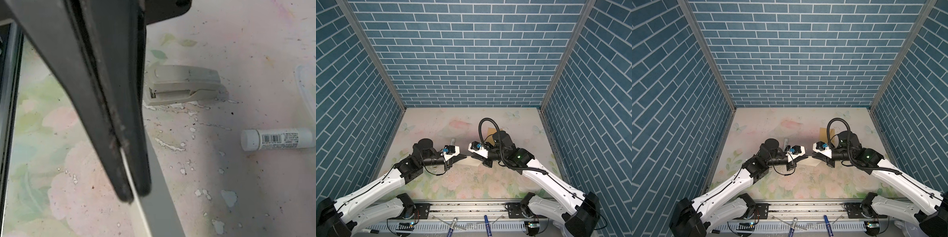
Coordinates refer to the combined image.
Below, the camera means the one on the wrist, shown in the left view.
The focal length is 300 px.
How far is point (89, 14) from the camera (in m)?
0.09
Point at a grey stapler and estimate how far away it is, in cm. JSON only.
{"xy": [183, 84], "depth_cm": 39.4}
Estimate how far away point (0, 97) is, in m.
0.39
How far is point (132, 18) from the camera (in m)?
0.09
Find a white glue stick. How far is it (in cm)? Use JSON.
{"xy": [278, 139], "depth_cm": 38.3}
